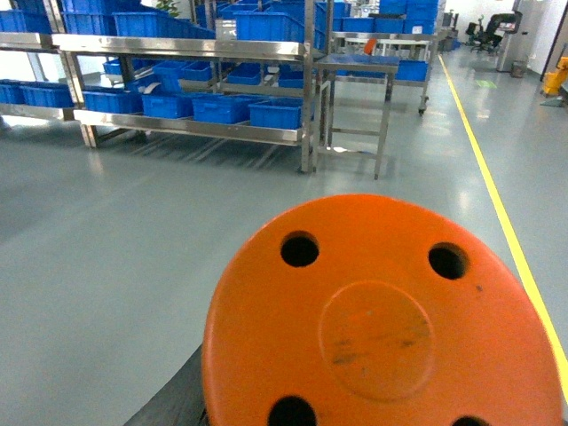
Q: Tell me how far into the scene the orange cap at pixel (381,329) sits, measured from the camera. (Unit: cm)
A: 6.7
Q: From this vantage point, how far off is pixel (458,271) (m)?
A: 0.081
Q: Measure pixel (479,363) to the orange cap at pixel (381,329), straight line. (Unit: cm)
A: 1.8
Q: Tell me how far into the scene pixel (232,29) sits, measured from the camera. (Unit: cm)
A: 280.1
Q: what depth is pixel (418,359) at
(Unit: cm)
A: 6.6
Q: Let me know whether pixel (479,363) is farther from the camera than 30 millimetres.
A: Yes
